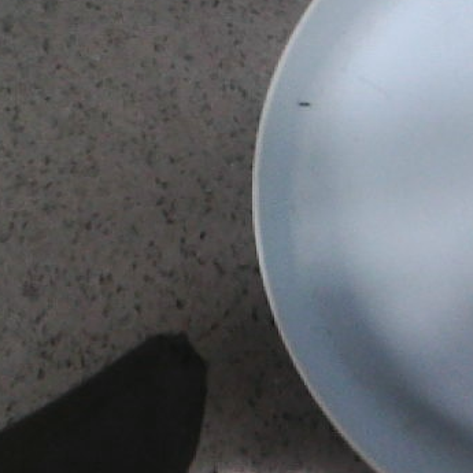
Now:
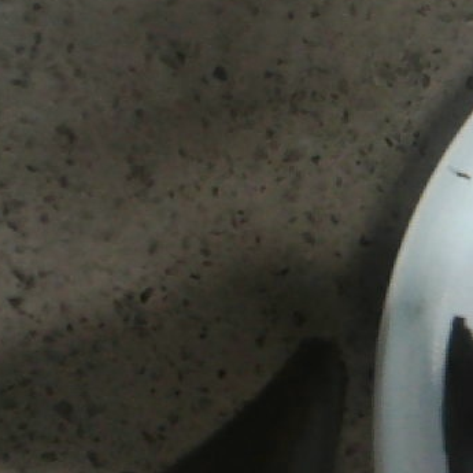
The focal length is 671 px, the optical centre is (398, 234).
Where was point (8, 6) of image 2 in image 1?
out of view
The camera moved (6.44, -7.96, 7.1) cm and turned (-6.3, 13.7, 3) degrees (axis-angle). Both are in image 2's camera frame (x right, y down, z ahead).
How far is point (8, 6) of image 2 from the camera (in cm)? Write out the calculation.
In image 1: out of view, so can't triangulate
Depth by eye ≈ 12.7 cm
